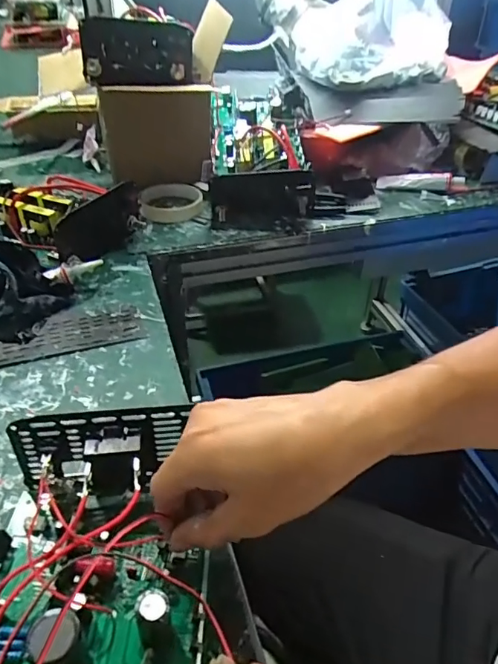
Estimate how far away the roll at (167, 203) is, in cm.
66.6
